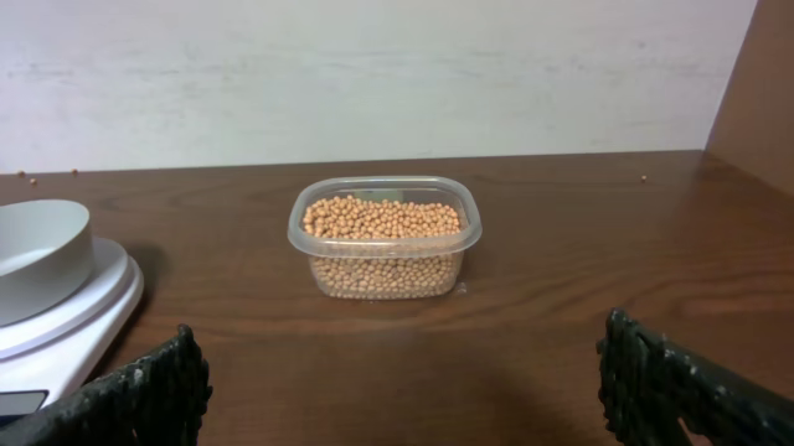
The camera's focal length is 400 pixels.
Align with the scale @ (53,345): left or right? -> left
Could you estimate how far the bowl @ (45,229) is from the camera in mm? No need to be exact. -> 340 mm
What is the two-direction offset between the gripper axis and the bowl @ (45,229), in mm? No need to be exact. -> left by 299 mm; down by 77 mm
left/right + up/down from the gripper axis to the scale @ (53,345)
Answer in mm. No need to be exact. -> left by 242 mm; down by 127 mm
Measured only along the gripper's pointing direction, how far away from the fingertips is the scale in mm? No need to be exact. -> 147 mm
